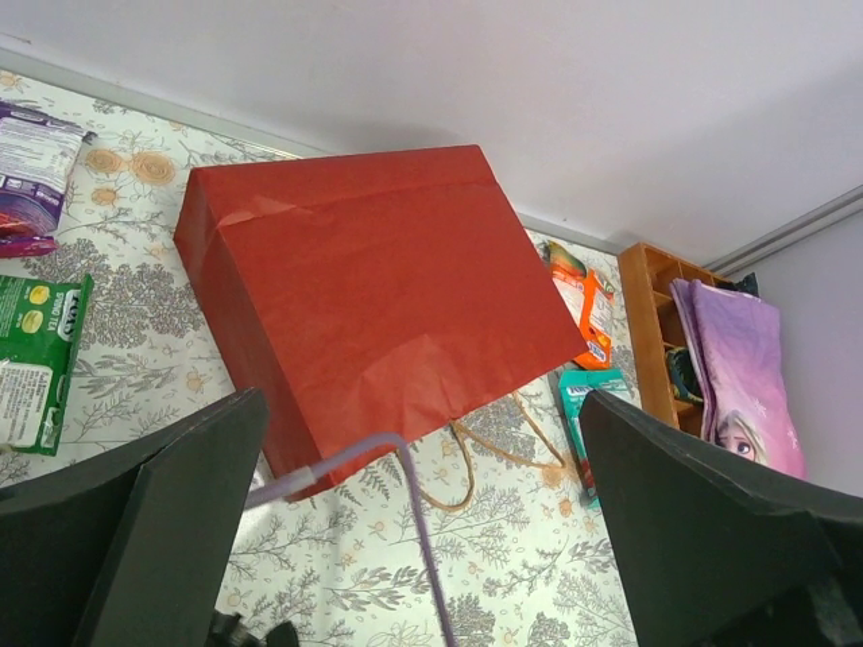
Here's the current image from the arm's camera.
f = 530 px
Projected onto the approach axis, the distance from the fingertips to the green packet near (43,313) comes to 18.1 centimetres.
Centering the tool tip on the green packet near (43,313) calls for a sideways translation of 29.2 centimetres left.
